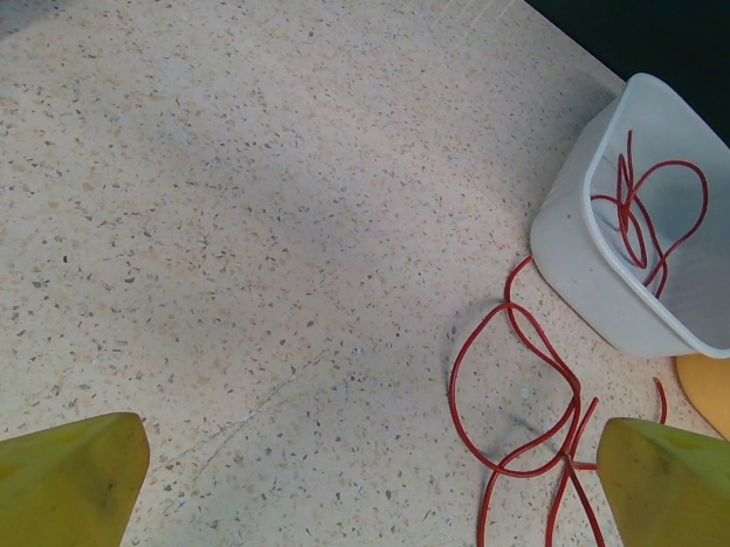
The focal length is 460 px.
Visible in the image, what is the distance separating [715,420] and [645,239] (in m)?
0.161

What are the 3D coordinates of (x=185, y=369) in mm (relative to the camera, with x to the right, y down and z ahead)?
(-84, 45, 212)

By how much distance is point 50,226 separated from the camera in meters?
0.209

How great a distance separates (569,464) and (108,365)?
0.267 meters

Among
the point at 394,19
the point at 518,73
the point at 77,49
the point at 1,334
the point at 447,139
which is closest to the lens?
the point at 1,334

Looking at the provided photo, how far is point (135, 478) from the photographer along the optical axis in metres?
0.091

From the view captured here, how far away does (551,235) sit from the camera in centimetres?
31.6

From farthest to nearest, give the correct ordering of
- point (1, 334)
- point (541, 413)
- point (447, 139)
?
point (447, 139) > point (541, 413) > point (1, 334)

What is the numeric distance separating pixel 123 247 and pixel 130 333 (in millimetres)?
43

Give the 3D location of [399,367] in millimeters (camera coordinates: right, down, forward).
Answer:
(20, 54, 261)

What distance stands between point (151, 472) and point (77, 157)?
6.15 inches

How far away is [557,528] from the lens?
0.268 meters

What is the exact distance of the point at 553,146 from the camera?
41.0 cm

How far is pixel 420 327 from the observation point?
0.911 feet

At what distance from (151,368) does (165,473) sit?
0.046 meters

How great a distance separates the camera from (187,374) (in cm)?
21.2

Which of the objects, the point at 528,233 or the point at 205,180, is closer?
the point at 205,180

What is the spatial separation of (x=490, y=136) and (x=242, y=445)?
0.987 ft

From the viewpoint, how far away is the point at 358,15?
0.358 m

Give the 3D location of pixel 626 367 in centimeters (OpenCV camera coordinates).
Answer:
(20.0, 7.2, 34.6)

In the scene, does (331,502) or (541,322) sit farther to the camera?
(541,322)

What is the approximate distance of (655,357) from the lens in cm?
32.9

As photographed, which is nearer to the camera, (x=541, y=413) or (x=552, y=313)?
(x=541, y=413)
